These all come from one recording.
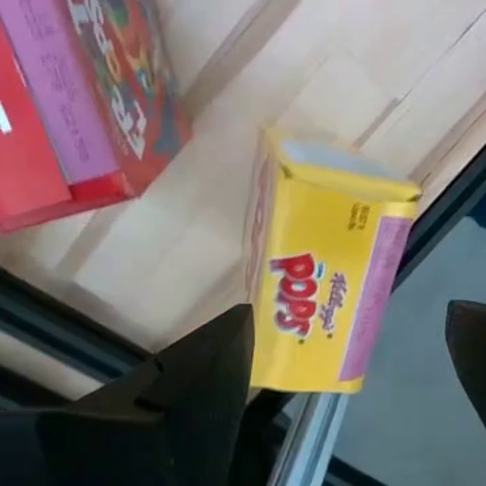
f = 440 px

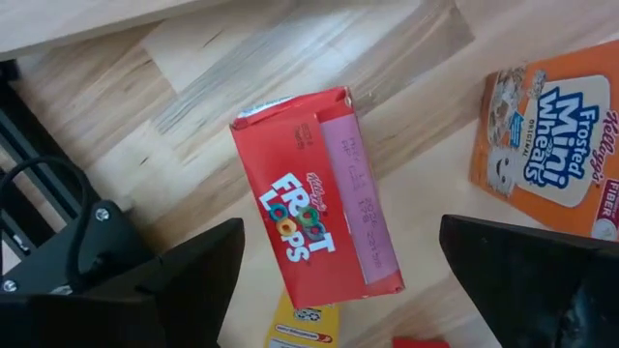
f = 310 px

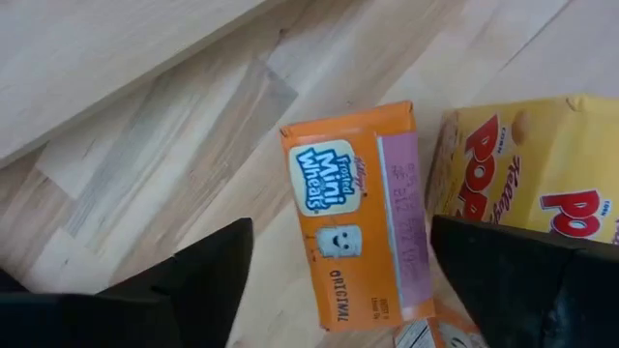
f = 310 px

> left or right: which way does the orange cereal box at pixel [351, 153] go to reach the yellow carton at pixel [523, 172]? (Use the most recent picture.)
right
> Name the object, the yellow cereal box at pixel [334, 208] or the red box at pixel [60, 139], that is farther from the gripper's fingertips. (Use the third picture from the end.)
red box
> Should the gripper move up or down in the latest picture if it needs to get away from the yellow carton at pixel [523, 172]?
down
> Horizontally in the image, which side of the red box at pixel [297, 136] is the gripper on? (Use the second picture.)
right
